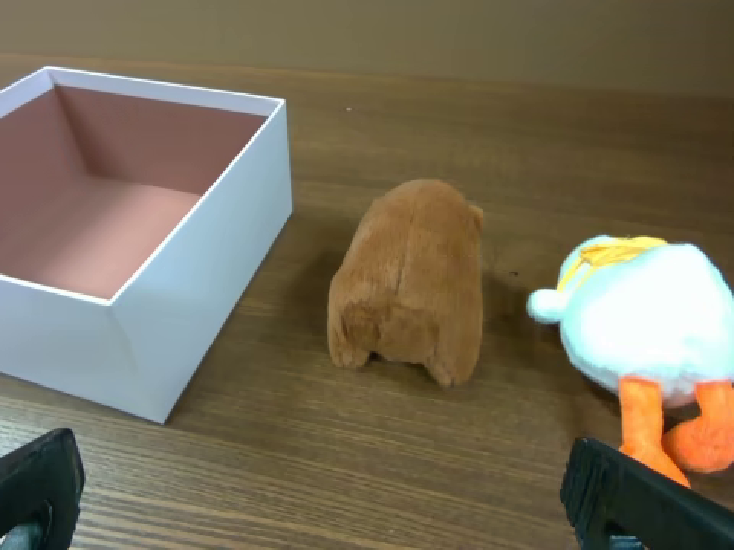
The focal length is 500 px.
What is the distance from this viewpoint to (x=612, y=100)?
560 millimetres

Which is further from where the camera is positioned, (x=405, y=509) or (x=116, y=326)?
(x=405, y=509)

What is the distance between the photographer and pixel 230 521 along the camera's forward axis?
0.218 m

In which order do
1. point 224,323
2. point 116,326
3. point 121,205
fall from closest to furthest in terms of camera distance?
1. point 116,326
2. point 224,323
3. point 121,205

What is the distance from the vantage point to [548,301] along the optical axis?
0.286 metres

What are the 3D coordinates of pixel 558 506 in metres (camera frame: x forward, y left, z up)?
(0.234, -0.088, -0.107)

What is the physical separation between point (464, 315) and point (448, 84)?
40.1 centimetres

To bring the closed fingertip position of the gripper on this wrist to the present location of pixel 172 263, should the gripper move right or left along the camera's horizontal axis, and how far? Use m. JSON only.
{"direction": "left", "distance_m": 0.081}

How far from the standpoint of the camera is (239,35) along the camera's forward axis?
56.8cm

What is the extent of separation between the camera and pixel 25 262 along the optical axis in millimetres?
324

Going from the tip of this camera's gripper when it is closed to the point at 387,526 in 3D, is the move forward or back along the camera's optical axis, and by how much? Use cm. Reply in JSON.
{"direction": "forward", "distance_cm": 12.7}

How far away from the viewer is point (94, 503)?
21.8 cm

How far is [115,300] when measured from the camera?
0.185 meters

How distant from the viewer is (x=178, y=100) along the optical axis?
1.125 feet

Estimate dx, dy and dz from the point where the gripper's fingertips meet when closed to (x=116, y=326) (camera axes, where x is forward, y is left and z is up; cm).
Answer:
(9.8, 9.4, 1.4)

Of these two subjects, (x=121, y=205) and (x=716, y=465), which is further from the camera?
(x=121, y=205)

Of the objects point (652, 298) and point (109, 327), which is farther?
point (652, 298)

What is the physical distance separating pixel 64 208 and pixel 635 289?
0.384 metres

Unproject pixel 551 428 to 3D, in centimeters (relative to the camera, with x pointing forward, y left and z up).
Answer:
(26.3, -9.4, -7.9)

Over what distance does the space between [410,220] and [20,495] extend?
0.652 ft

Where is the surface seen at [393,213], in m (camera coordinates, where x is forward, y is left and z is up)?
(0.250, -0.013, 0.031)

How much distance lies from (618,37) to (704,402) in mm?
452

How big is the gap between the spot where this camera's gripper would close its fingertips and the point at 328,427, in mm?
167

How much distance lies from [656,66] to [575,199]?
26.2 cm

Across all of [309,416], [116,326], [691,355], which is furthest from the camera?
[309,416]

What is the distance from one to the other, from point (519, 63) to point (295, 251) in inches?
14.97

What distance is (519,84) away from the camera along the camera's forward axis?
57.7 centimetres
